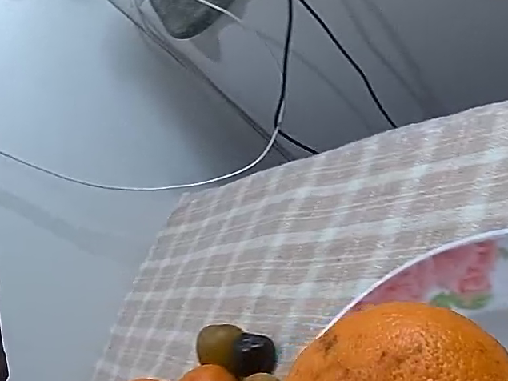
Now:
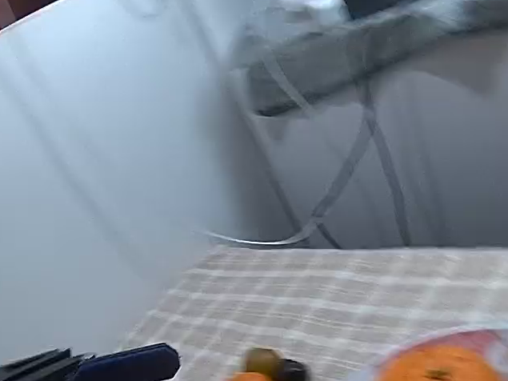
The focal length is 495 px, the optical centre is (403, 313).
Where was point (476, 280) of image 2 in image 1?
[467, 156]
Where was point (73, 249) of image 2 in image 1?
[24, 264]
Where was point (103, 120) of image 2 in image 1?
[11, 118]
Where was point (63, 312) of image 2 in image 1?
[37, 333]
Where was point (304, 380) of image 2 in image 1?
[266, 359]
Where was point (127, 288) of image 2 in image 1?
[97, 279]
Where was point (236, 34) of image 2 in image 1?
out of view
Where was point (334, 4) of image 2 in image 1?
out of view
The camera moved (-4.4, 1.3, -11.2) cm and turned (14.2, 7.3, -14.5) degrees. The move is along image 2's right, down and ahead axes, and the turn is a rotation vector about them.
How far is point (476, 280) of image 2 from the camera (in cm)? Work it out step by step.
In image 1: (467, 156)
Lens distortion: too large to triangulate
Depth ≈ 38.0 cm
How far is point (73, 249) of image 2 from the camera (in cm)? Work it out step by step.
In image 1: (24, 264)
Lens distortion: too large to triangulate
Depth ≈ 46.2 cm
